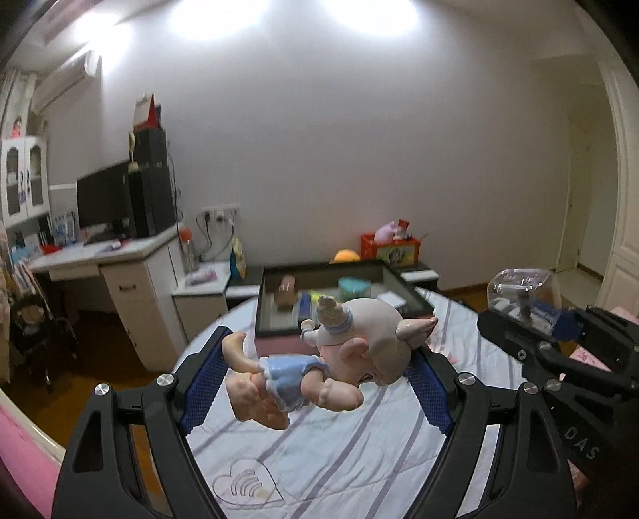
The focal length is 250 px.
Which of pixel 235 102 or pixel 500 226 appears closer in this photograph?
pixel 235 102

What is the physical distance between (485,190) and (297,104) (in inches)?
59.99

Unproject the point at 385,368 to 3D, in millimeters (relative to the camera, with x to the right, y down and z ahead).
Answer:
(26, 38, 81)

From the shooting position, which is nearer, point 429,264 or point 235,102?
point 235,102

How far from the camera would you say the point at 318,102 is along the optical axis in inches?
48.34

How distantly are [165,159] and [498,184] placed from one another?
7.897 ft

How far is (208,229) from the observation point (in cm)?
139.7

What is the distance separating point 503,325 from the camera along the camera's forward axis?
9.4cm

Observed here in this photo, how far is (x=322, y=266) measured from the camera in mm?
549

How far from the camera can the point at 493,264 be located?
178.8 cm

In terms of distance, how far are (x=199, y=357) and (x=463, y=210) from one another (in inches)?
76.65

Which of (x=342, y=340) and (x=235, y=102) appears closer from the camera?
(x=342, y=340)

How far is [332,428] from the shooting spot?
23.1 centimetres

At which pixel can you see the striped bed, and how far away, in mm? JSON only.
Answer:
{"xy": [340, 458], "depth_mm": 191}

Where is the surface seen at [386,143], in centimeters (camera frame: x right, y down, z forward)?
(45.3, -74.4, 135.9)

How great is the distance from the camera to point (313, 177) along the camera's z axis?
138.9 cm

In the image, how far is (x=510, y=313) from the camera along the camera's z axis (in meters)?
0.10

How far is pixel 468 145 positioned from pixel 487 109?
43.1cm
